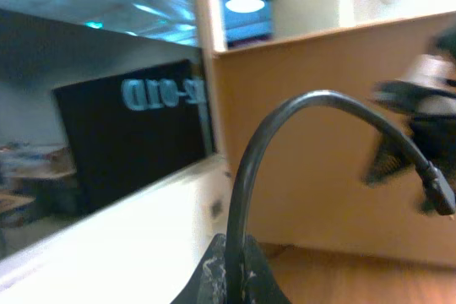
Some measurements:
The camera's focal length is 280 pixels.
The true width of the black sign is 313 mm.
